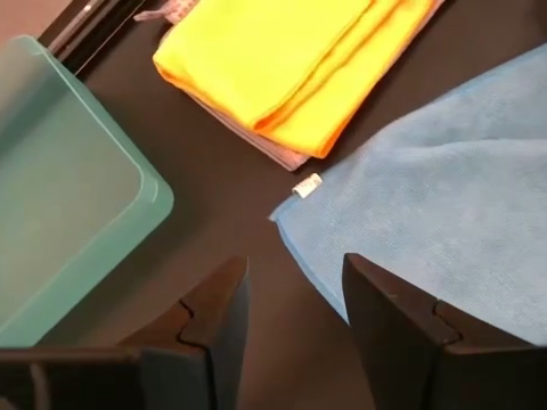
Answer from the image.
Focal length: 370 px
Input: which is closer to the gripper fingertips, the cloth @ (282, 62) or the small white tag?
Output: small white tag
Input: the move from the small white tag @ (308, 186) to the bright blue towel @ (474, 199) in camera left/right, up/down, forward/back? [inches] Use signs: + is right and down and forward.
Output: [+4.5, +0.4, -1.0]
